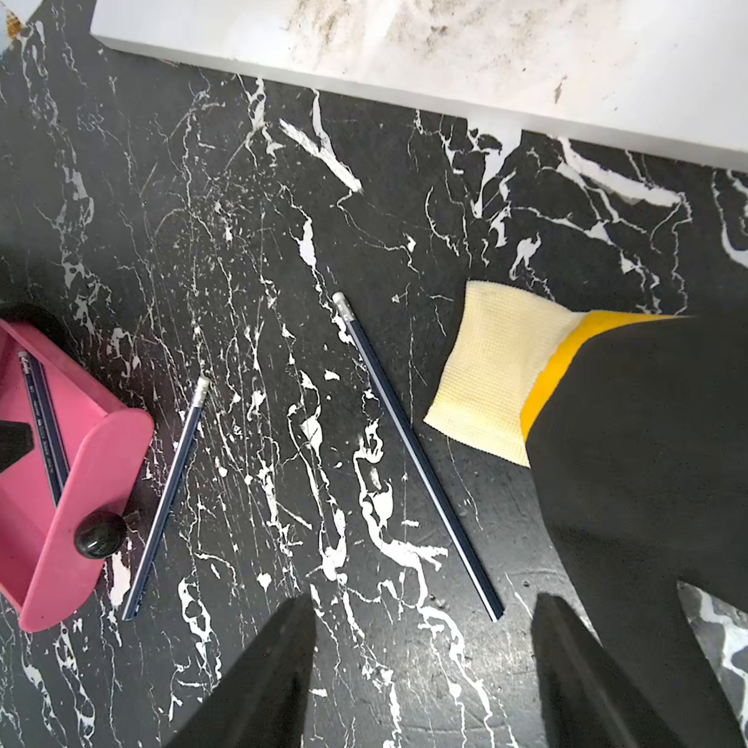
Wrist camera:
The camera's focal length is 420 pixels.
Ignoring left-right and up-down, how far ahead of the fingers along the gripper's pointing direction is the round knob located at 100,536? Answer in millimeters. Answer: 154 millimeters
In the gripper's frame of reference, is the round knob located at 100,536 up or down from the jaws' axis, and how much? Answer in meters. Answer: down: 0.14 meters
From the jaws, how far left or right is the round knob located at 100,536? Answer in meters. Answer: left: 0.23 meters
